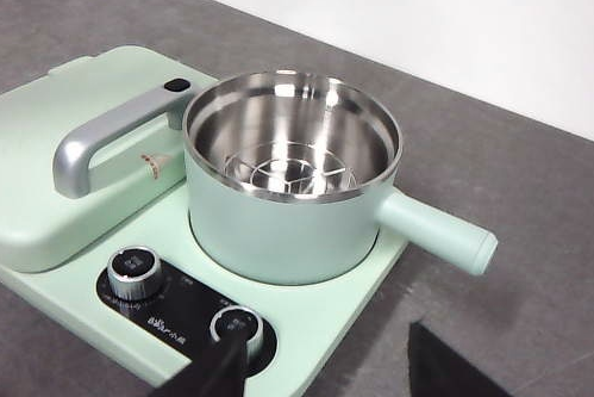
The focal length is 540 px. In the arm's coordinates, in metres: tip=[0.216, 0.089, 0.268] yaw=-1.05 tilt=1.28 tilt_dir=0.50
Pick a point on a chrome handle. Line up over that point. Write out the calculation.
Chrome handle: at (92, 144)
Going straight down, the gripper lands: below the picture
Gap right in the picture ≈ -0.153 m
Gap up in the picture ≈ 0.239 m
Picture right, in the arm's axes = (cos(yaw), sin(yaw)) = (cos(-1.05), sin(-1.05)) = (0.498, -0.867)
Picture up, in the arm's axes = (-sin(yaw), cos(yaw)) = (0.867, 0.498)
Move = gap right × picture right + gap up × picture up = -0.153 × (0.498, -0.867) + 0.239 × (0.867, 0.498) = (0.131, 0.252) m
Goal = tip + move = (0.216, 0.089) + (0.131, 0.252) = (0.347, 0.341) m
Length of the move = √(0.131² + 0.252²) = 0.284 m
Lined up already (within 0.02 m)? 0.284 ≥ 0.02, so no
